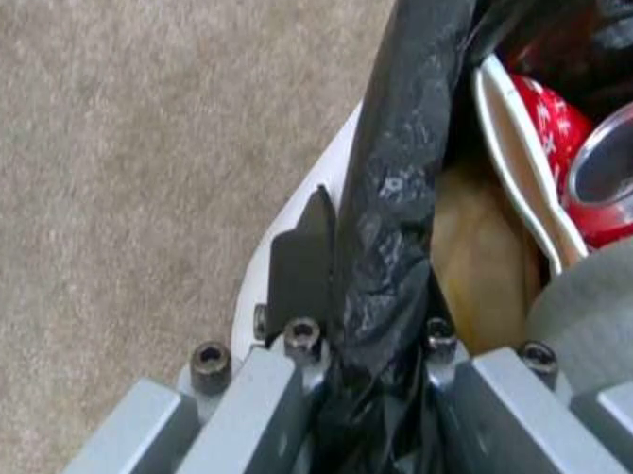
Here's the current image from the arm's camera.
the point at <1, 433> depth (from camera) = 262 mm
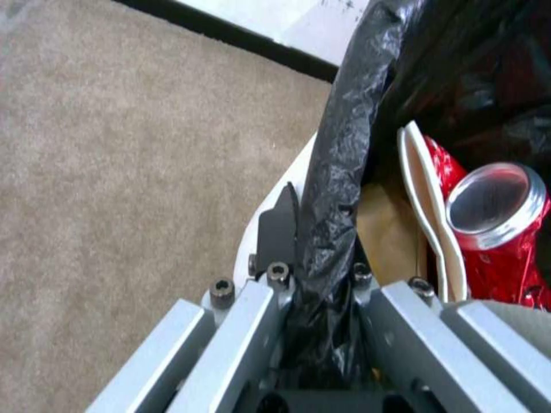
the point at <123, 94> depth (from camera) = 638 mm
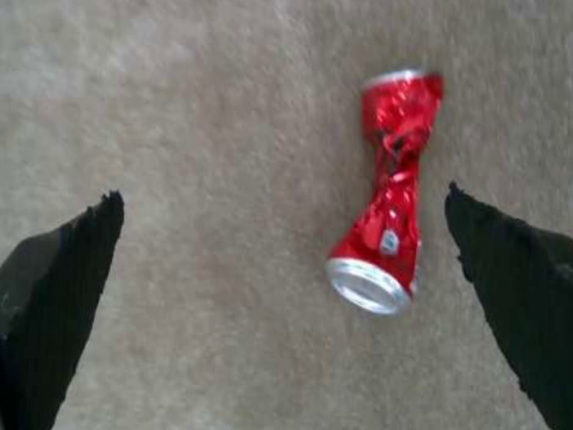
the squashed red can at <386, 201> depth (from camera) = 276 mm
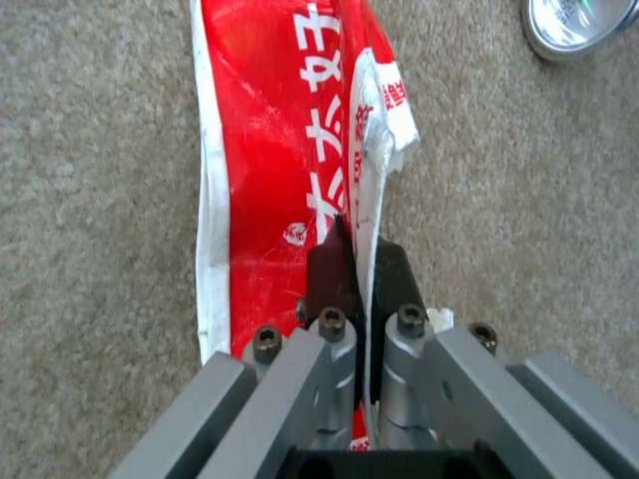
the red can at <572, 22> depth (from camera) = 187 mm
